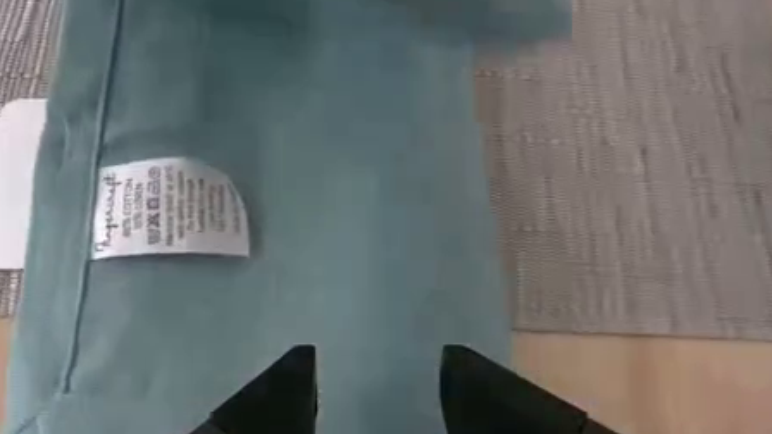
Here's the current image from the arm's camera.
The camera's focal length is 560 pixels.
Query: Tell me how wide the small white label is. (in millimetres)
Result: About 38 mm across.
Query: How far back from the lens is the bare placemat located at (666,214) (millimetres)?
Result: Its depth is about 173 mm.
